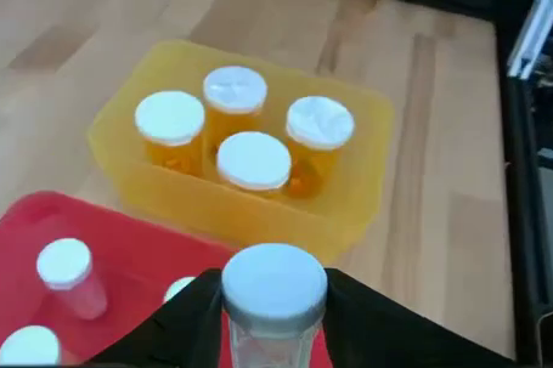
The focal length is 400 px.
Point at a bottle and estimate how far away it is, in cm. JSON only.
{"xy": [274, 275], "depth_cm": 10.1}
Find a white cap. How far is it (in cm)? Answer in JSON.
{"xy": [252, 157], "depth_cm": 24.3}
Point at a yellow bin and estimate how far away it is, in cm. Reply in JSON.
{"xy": [320, 224], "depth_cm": 22.8}
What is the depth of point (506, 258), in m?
0.304
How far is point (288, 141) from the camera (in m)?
0.274
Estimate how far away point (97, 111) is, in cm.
35.3
